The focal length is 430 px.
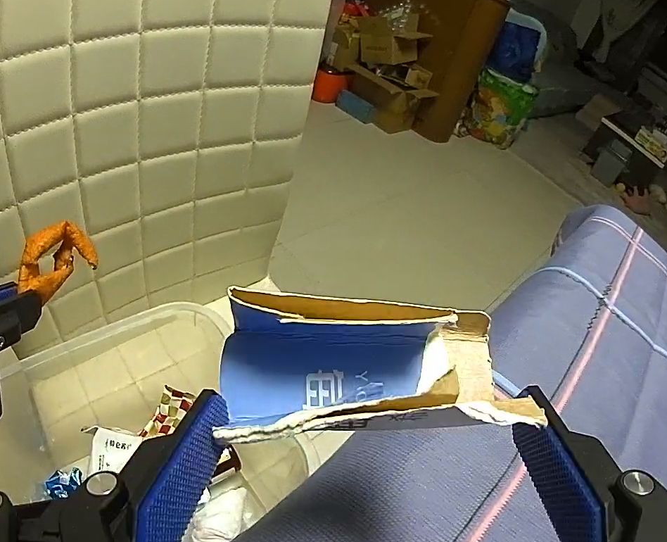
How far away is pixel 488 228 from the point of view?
1.783 meters

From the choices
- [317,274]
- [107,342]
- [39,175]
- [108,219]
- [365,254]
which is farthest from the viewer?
[365,254]

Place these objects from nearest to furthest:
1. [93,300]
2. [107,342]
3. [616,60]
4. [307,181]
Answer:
[107,342] < [93,300] < [307,181] < [616,60]

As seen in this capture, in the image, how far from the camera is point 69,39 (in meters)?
0.257

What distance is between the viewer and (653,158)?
7.923ft

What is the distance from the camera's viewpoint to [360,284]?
1.368 metres

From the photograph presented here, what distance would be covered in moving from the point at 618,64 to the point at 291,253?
538.1 cm

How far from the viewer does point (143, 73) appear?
324mm

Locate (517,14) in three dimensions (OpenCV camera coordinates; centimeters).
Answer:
(107.1, -157.0, 212.0)

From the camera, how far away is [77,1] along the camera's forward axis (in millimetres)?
242

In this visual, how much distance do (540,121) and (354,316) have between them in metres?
3.687

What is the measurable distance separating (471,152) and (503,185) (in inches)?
11.51

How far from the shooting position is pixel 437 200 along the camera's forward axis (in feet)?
5.966

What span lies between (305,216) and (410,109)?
994mm

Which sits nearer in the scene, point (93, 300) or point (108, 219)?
point (108, 219)

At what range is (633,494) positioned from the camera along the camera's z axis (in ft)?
0.187

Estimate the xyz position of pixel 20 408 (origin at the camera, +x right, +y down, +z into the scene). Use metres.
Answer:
(-0.342, 0.142, 0.362)

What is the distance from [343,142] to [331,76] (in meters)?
0.438

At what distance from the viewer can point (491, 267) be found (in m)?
1.606

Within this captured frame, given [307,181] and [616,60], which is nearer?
[307,181]

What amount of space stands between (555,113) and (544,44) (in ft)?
4.496

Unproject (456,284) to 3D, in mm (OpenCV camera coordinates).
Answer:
(432, 44, 1481)

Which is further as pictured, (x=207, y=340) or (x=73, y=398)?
(x=73, y=398)
